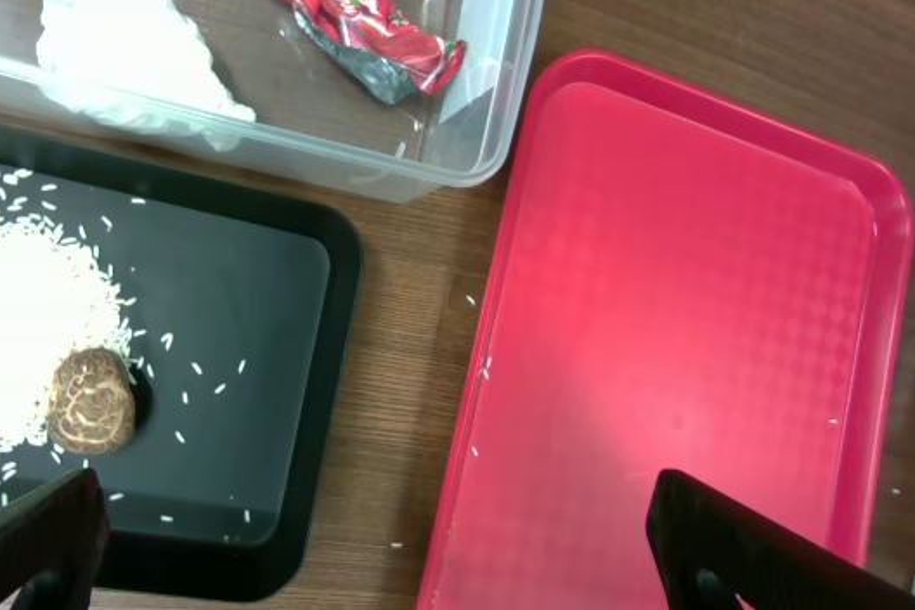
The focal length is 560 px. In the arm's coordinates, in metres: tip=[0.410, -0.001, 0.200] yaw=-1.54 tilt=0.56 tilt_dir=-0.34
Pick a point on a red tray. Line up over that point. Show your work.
Red tray: at (687, 342)
Going straight down, the gripper lands at: (292, 387)
Gap right in the picture ≈ 0.248 m
Gap up in the picture ≈ 0.025 m
Picture right, in the arm's axes = (cos(yaw), sin(yaw)) = (cos(-1.54), sin(-1.54)) = (0.031, -1.000)
Picture up, in the arm's axes = (-sin(yaw), cos(yaw)) = (1.000, 0.031)
Move = gap right × picture right + gap up × picture up = 0.248 × (0.031, -1.000) + 0.025 × (1.000, 0.031) = (0.033, -0.247) m
Goal = tip + move = (0.410, -0.001) + (0.033, -0.247) = (0.443, -0.248) m
Length of the move = √(0.033² + (-0.247)²) = 0.249 m
Lined up already (within 0.02 m)? 0.249 ≥ 0.02, so no
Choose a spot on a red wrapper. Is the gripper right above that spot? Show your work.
Red wrapper: at (402, 61)
Going straight down, the gripper lands at: (292, 387)
Gap right in the picture ≈ 0.049 m
Gap up in the picture ≈ 0.166 m
Picture right, in the arm's axes = (cos(yaw), sin(yaw)) = (cos(-1.54), sin(-1.54)) = (0.031, -1.000)
Picture up, in the arm's axes = (-sin(yaw), cos(yaw)) = (1.000, 0.031)
Move = gap right × picture right + gap up × picture up = 0.049 × (0.031, -1.000) + 0.166 × (1.000, 0.031) = (0.168, -0.044) m
Goal = tip + move = (0.410, -0.001) + (0.168, -0.044) = (0.578, -0.045) m
Length of the move = √(0.168² + (-0.044)²) = 0.174 m
Lined up (within 0.02 m)? 0.174 ≥ 0.02, so no
